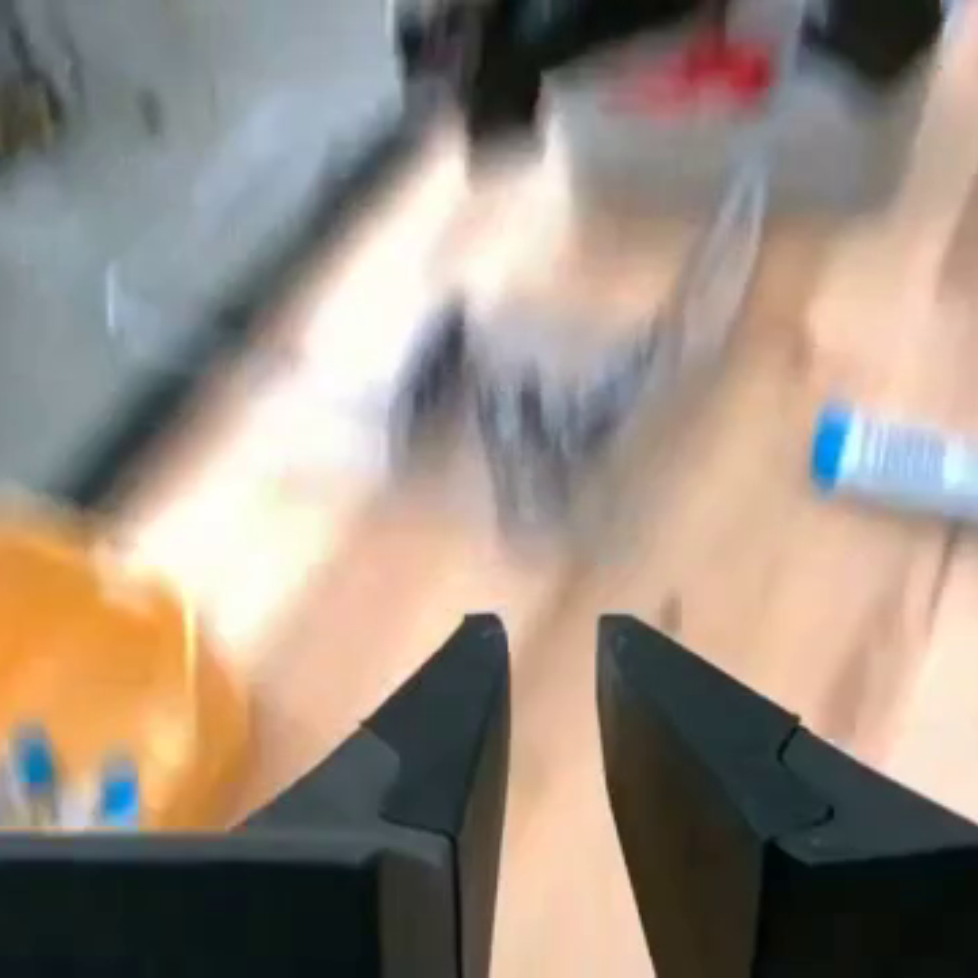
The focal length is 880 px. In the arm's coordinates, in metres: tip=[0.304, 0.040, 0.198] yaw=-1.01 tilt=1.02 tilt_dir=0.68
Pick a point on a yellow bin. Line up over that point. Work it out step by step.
Yellow bin: pixel (9, 637)
Spot straight below the gripper: (645, 962)
Offset right in the picture: about -0.246 m
Offset up in the picture: about 0.127 m
Picture right, in the arm's axes = (cos(yaw), sin(yaw)) = (cos(-1.01), sin(-1.01)) = (0.532, -0.847)
Picture up, in the arm's axes = (-sin(yaw), cos(yaw)) = (0.847, 0.532)
Move = offset right * picture right + offset up * picture up = -0.246 * (0.532, -0.847) + 0.127 * (0.847, 0.532) = (-0.023, 0.276) m
Goal = tip + move = (0.304, 0.040) + (-0.023, 0.276) = (0.281, 0.316) m
Length of the move = sqrt((-0.023)^2 + 0.276^2) = 0.277 m
Already lined up (within 0.02 m)? 0.277 >= 0.02, so no
